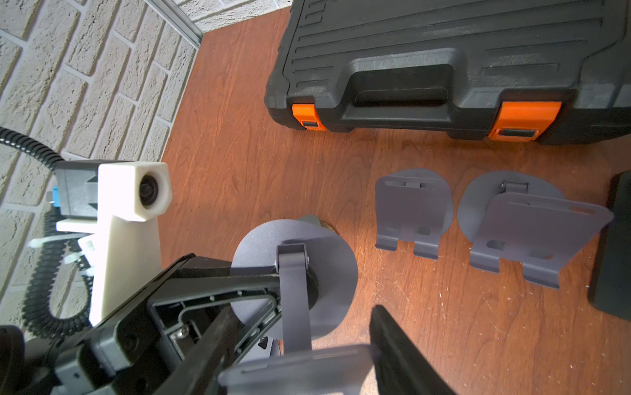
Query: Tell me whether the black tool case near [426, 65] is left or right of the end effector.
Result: right
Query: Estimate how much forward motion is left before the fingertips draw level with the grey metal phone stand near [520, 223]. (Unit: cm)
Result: about 7.8 cm
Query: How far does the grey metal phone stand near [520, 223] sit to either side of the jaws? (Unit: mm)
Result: 161 mm to the right
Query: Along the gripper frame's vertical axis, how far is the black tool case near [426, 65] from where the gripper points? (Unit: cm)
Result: 9.6 cm up
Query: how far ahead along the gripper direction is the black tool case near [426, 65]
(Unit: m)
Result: about 0.185 m
